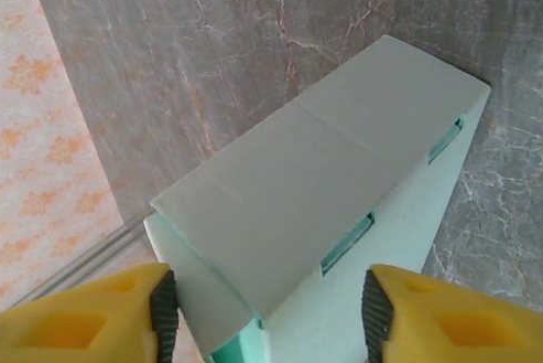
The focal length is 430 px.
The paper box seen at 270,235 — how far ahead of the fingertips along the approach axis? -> 0.4 inches forward.
